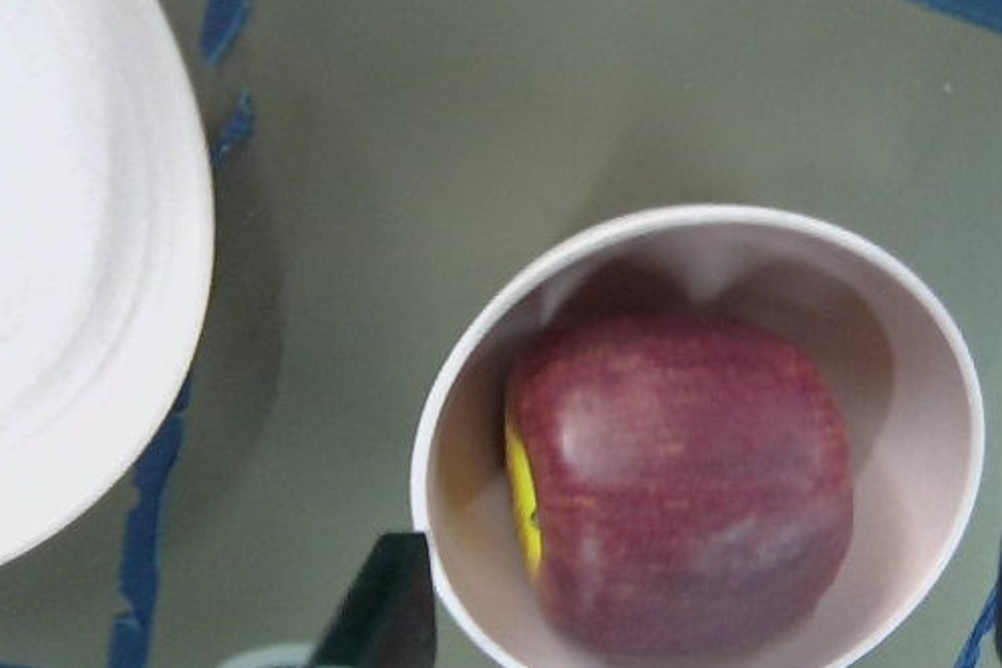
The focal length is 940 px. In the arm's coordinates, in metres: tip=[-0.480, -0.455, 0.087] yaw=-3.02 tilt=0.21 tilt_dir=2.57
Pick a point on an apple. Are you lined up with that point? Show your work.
Apple: pixel (679, 457)
Spot straight below the gripper: (690, 508)
Error right in the image ≈ -0.001 m
Error up in the image ≈ 0.008 m
Image right, in the arm's axes = (cos(yaw), sin(yaw)) = (cos(-3.02), sin(-3.02)) = (-0.993, -0.121)
Image up, in the arm's axes = (-sin(yaw), cos(yaw)) = (0.121, -0.993)
Move = error right × image right + error up × image up = -0.001 × (-0.993, -0.121) + 0.008 × (0.121, -0.993) = (0.002, -0.008) m
New position = tip + move = (-0.480, -0.455) + (0.002, -0.008) = (-0.478, -0.463) m
Distance to move = √(0.002² + (-0.008)²) = 0.008 m
Lined up (within 0.02 m)? 0.008 < 0.02, so yes
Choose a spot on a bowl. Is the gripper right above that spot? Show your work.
Bowl: pixel (799, 276)
Spot straight below the gripper: (690, 508)
Error right in the image ≈ 0.034 m
Error up in the image ≈ 0.031 m
Image right, in the arm's axes = (cos(yaw), sin(yaw)) = (cos(-3.02), sin(-3.02)) = (-0.993, -0.121)
Image up, in the arm's axes = (-sin(yaw), cos(yaw)) = (0.121, -0.993)
Move = error right × image right + error up × image up = 0.034 × (-0.993, -0.121) + 0.031 × (0.121, -0.993) = (-0.030, -0.035) m
New position = tip + move = (-0.480, -0.455) + (-0.030, -0.035) = (-0.510, -0.490) m
Distance to move = √((-0.030)² + (-0.035)²) = 0.046 m
Lined up (within 0.02 m)? 0.046 ≥ 0.02, so no
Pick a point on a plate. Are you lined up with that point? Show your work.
Plate: pixel (97, 180)
Spot straight below the gripper: (690, 508)
Error right in the image ≈ -0.116 m
Error up in the image ≈ 0.057 m
Image right, in the arm's axes = (cos(yaw), sin(yaw)) = (cos(-3.02), sin(-3.02)) = (-0.993, -0.121)
Image up, in the arm's axes = (-sin(yaw), cos(yaw)) = (0.121, -0.993)
Move = error right × image right + error up × image up = -0.116 × (-0.993, -0.121) + 0.057 × (0.121, -0.993) = (0.122, -0.043) m
New position = tip + move = (-0.480, -0.455) + (0.122, -0.043) = (-0.358, -0.498) m
Distance to move = √(0.122² + (-0.043)²) = 0.129 m
Lined up (within 0.02 m)? 0.129 ≥ 0.02, so no
